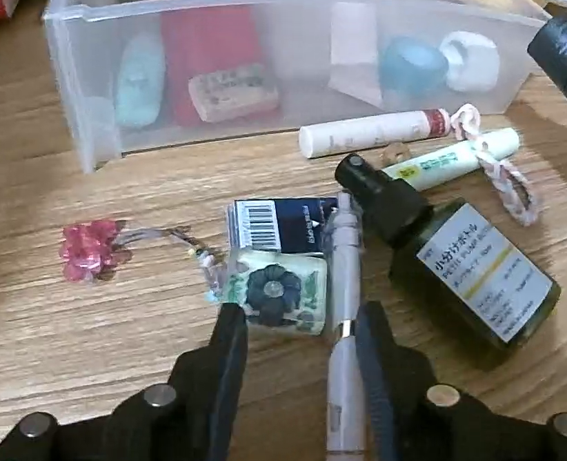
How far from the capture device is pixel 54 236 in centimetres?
15.5

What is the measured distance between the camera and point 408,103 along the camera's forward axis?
0.213 meters

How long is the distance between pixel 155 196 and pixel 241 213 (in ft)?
0.129

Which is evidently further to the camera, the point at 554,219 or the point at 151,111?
the point at 554,219

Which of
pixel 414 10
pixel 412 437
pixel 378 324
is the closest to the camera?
pixel 412 437

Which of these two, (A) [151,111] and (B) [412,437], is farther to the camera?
(A) [151,111]

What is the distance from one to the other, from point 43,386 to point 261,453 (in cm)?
7.6

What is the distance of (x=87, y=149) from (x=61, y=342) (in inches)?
3.23

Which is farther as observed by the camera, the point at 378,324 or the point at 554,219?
the point at 554,219

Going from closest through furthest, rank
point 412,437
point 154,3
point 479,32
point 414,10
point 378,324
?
point 412,437 → point 378,324 → point 154,3 → point 414,10 → point 479,32

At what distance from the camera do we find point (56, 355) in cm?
12.9

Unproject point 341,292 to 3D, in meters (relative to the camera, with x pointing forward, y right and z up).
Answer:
(0.138, 0.019, -0.020)

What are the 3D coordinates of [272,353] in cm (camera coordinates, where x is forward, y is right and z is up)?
(14.1, -0.4, -4.2)

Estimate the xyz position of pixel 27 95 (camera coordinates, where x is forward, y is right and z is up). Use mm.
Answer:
(202, -147, 75)

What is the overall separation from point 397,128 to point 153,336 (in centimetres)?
14.7

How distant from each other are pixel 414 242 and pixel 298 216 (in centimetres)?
4.9

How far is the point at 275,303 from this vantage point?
0.459 feet

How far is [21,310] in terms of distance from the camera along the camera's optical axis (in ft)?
0.444

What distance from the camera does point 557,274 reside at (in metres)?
0.175

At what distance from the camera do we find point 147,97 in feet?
0.523

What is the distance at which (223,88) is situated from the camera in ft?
0.556

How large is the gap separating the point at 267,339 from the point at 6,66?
0.772ft

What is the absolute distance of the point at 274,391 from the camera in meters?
0.134
